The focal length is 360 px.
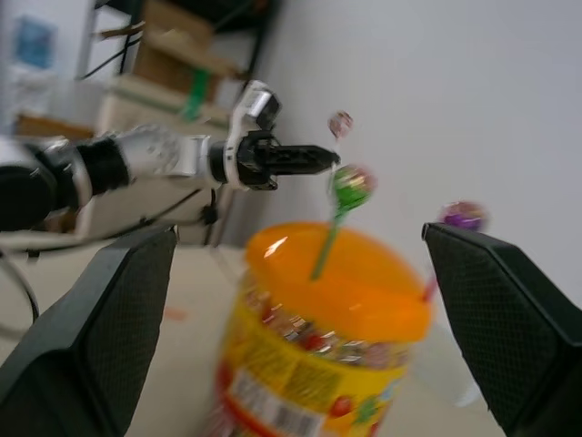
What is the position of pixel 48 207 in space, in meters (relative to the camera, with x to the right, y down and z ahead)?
(-0.210, -0.010, 0.316)

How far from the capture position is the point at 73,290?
0.065 metres

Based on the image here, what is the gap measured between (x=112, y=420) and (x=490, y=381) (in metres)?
0.073

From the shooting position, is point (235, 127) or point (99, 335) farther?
point (235, 127)

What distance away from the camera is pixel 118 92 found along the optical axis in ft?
2.968

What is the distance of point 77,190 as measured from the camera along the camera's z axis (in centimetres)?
34.2

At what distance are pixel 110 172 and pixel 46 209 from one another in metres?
0.075

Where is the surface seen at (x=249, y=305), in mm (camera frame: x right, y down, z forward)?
(-27, 64, 266)

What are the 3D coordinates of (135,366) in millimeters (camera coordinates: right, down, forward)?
(-30, 30, 72)

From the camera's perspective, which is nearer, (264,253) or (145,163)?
(264,253)

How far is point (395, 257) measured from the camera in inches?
10.60

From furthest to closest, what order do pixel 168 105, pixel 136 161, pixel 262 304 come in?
pixel 168 105, pixel 136 161, pixel 262 304

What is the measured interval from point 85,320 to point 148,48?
1029 millimetres

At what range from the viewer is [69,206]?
343 millimetres

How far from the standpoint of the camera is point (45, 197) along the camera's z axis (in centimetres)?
31.0

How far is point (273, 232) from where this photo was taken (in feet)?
0.968

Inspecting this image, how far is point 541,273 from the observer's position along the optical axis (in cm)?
6.8

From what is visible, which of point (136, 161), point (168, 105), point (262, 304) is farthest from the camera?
point (168, 105)

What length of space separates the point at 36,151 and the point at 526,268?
373mm

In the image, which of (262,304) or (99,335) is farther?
(262,304)

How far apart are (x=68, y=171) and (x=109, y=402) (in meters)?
0.330

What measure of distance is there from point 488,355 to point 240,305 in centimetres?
22.3

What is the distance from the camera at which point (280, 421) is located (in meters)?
0.252
